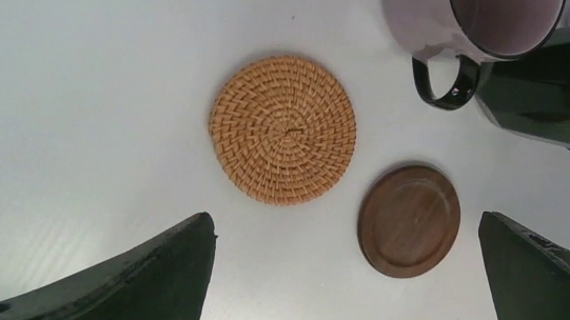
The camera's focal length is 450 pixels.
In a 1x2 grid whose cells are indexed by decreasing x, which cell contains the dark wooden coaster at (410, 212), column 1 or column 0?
Column 0

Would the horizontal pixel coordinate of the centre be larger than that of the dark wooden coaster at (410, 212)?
No

